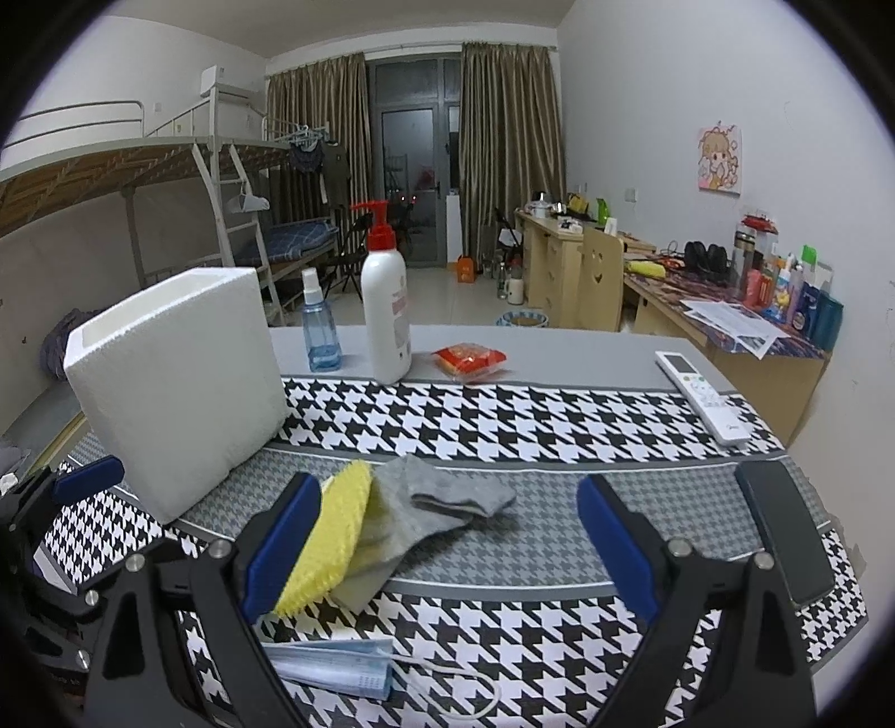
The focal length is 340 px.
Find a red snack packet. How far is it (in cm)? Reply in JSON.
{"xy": [470, 362], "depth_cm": 38.2}
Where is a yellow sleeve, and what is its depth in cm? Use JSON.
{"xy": [330, 538], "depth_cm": 16.1}
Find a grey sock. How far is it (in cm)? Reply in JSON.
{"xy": [442, 504], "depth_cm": 21.3}
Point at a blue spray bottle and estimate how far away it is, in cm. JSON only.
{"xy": [320, 331], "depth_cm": 39.7}
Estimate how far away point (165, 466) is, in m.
0.20
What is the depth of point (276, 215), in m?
3.41
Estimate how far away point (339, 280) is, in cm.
335.2
